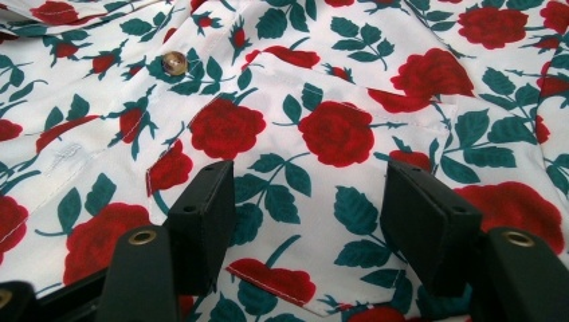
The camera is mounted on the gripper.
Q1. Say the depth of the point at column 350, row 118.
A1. Somewhere near 12.6 cm.

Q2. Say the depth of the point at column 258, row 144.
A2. Somewhere near 12.2 cm.

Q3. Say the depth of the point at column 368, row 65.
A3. Somewhere near 14.7 cm.

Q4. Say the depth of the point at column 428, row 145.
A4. Somewhere near 12.1 cm.

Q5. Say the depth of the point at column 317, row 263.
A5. Somewhere near 10.1 cm.

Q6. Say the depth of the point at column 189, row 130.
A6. Somewhere near 12.7 cm.

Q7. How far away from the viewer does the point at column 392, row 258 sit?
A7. It's about 8.8 cm away.

